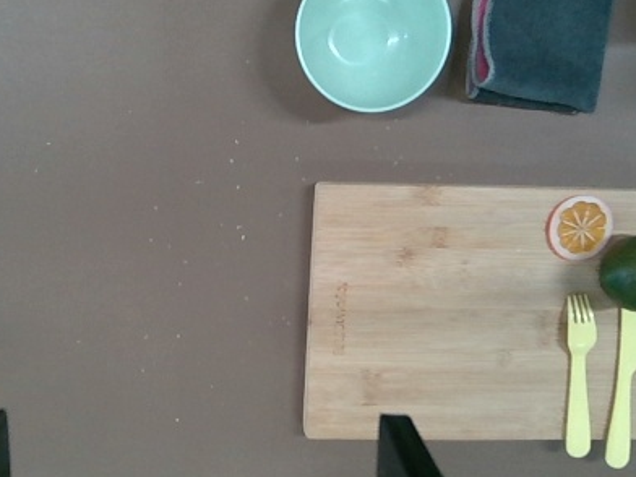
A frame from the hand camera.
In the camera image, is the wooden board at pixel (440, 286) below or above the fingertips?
Above.
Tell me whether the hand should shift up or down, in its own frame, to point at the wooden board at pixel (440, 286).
Down.
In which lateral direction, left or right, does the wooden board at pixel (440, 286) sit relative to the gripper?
Right.
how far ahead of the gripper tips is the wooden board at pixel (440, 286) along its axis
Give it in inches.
15.2 inches.
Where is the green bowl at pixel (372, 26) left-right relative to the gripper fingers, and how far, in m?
Right 0.123 meters.
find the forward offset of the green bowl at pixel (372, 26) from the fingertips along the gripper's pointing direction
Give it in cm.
37.4 centimeters.
